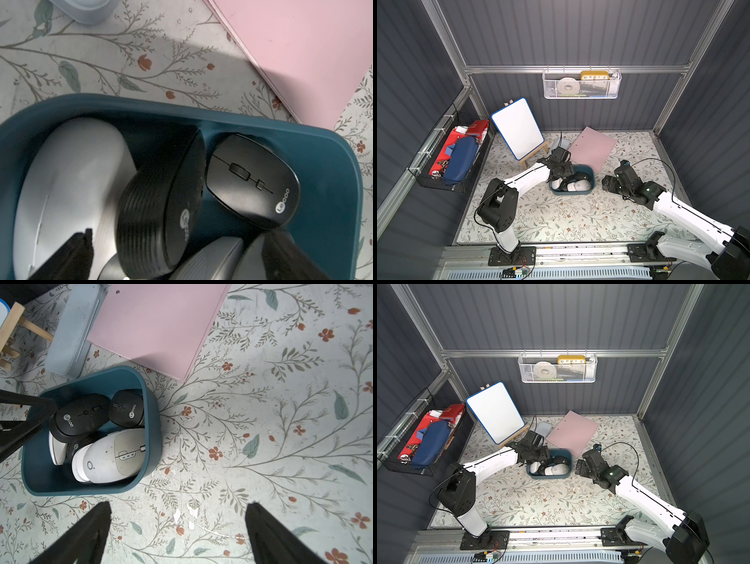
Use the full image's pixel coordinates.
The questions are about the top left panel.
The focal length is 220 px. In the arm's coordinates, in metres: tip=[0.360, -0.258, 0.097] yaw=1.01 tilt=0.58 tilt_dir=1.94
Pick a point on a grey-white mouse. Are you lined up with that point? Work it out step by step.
Grey-white mouse: at (200, 276)
Going straight down, the gripper lands at: (166, 230)
Gap right in the picture ≈ 0.031 m
Gap up in the picture ≈ -0.044 m
Picture right, in the arm's axes = (cos(yaw), sin(yaw)) = (cos(1.01), sin(1.01)) = (0.532, 0.847)
Picture up, in the arm's axes = (-sin(yaw), cos(yaw)) = (-0.847, 0.532)
Move = gap right · picture right + gap up · picture up = 0.031 · (0.532, 0.847) + (-0.044) · (-0.847, 0.532) = (0.054, 0.003) m
Target = tip + move = (0.360, -0.258) + (0.054, 0.003) = (0.414, -0.255) m
Length of the move = √(0.054² + 0.003²) = 0.054 m
Lined up (within 0.02 m)? 0.054 ≥ 0.02, so no
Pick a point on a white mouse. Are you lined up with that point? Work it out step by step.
White mouse: at (68, 180)
Going straight down, the gripper lands at: (166, 230)
Gap right in the picture ≈ -0.045 m
Gap up in the picture ≈ 0.020 m
Picture right, in the arm's axes = (cos(yaw), sin(yaw)) = (cos(1.01), sin(1.01)) = (0.532, 0.847)
Picture up, in the arm's axes = (-sin(yaw), cos(yaw)) = (-0.847, 0.532)
Move = gap right · picture right + gap up · picture up = -0.045 · (0.532, 0.847) + 0.020 · (-0.847, 0.532) = (-0.041, -0.027) m
Target = tip + move = (0.360, -0.258) + (-0.041, -0.027) = (0.319, -0.285) m
Length of the move = √((-0.041)² + (-0.027)²) = 0.049 m
Lined up (within 0.02 m)? 0.049 ≥ 0.02, so no
